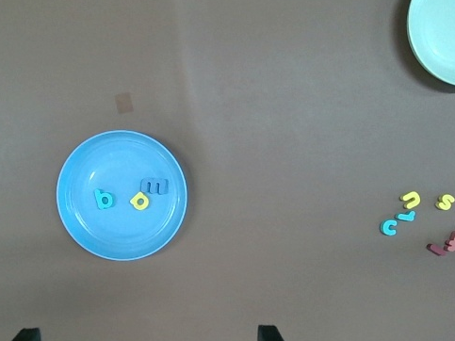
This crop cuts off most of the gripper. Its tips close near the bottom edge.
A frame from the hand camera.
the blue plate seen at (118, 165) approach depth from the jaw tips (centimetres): 41
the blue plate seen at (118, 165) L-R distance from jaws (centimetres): left by 8
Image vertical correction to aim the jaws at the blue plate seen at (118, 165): up
